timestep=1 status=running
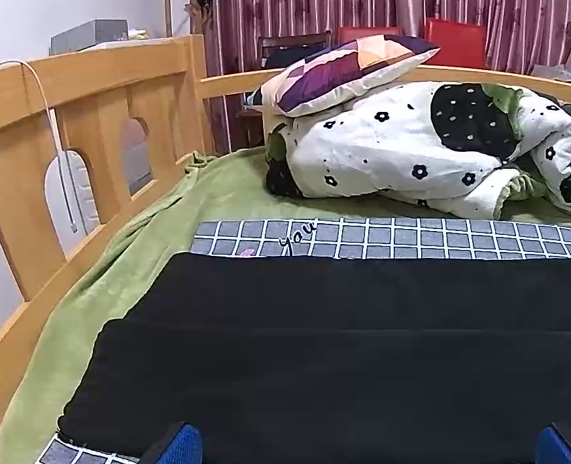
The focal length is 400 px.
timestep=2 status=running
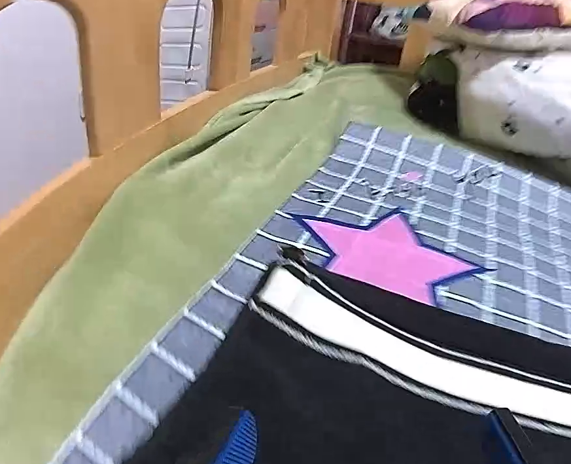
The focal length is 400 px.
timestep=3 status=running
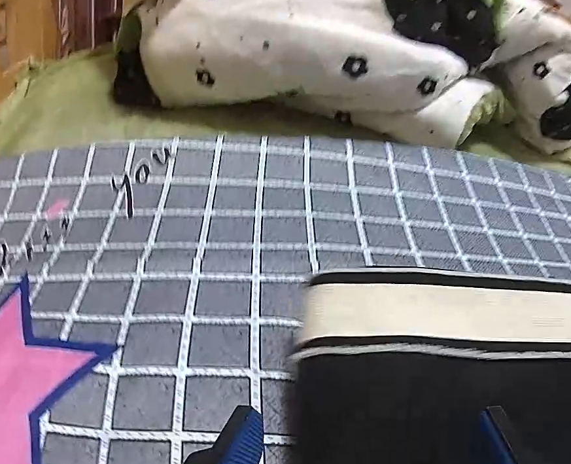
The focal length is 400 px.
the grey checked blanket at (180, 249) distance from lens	30.2 centimetres.
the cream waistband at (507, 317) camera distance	19.2 centimetres.
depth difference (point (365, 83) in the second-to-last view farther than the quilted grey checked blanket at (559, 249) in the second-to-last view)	46.6 centimetres.
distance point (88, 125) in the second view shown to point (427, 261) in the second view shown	34.5 centimetres.
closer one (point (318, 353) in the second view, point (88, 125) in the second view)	Point (318, 353) in the second view.
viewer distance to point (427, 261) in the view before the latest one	34.1 centimetres.
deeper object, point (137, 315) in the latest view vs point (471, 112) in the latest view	Point (471, 112) in the latest view.
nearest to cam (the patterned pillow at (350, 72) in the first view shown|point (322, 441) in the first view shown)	Point (322, 441) in the first view shown.
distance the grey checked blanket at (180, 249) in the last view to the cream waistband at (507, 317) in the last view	23.2 centimetres.
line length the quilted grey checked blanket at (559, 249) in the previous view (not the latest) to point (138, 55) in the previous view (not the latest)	50.3 centimetres.
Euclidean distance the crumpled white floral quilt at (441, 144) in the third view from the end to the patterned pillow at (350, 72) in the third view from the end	23.5 centimetres.
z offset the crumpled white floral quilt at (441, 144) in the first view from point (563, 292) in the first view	21.3 centimetres.
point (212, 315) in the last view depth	25.1 centimetres.
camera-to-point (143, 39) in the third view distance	45.0 centimetres.
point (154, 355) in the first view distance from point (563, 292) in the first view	53.2 centimetres.
